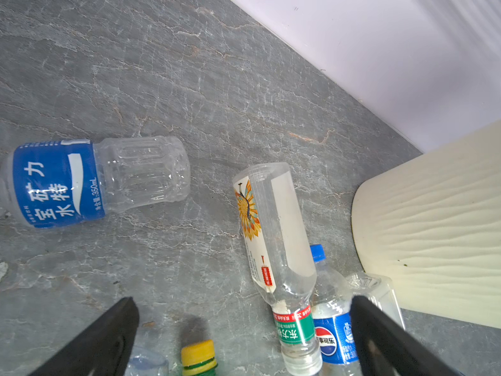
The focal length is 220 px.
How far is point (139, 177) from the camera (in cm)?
18.4
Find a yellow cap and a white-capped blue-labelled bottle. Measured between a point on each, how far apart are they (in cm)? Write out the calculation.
Yellow cap: at (197, 353), depth ~ 18.9 cm
White-capped blue-labelled bottle: at (59, 182), depth ~ 15.2 cm
Difference in the image plane ~ 16.7 cm
Depth difference = 18.9 - 15.2 = 3.7 cm
Distance = sqrt(difference in the image plane**2 + depth difference**2) = sqrt(16.7**2 + 3.7**2) = 17.1 cm
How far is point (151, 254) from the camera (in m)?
0.220
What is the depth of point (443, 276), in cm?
25.6
